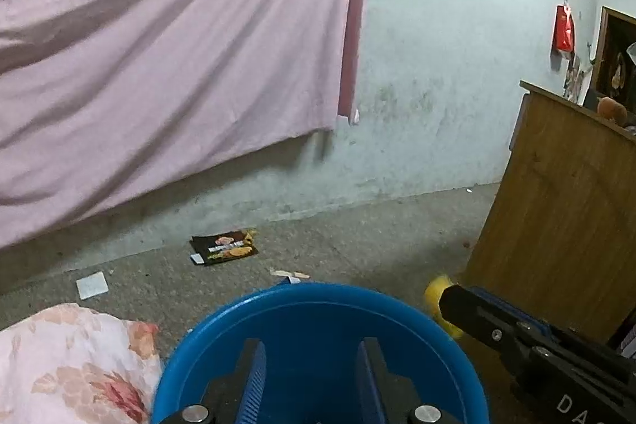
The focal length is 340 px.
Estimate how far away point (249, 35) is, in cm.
77.2
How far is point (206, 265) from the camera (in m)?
1.057
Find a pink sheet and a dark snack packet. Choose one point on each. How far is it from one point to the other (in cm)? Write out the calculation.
Pink sheet: at (82, 81), depth ≈ 62.4 cm
Dark snack packet: at (225, 248), depth ≈ 112.4 cm
Gap in the image plane ≈ 48.9 cm
Depth gap = 112.4 - 62.4 = 50.0 cm
Distance = √(gap in the image plane² + depth gap²) = √(48.9² + 50.0²) = 69.9 cm
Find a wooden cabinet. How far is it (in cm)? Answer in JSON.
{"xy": [579, 232], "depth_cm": 49.3}
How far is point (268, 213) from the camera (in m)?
1.260
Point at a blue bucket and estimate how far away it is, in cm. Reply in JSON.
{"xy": [323, 332], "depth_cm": 35.6}
